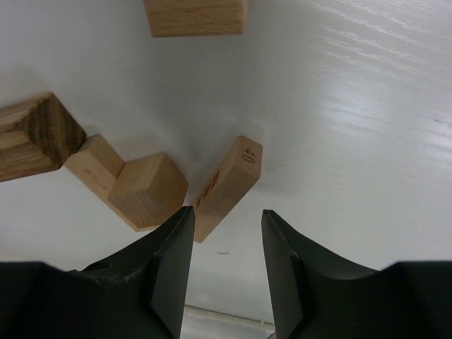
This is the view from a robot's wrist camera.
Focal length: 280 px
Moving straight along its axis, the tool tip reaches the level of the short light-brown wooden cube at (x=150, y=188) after 0.6 centimeters.
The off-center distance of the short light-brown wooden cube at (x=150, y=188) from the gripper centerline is 3.9 centimeters left.
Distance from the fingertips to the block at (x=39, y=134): 9.9 centimeters.
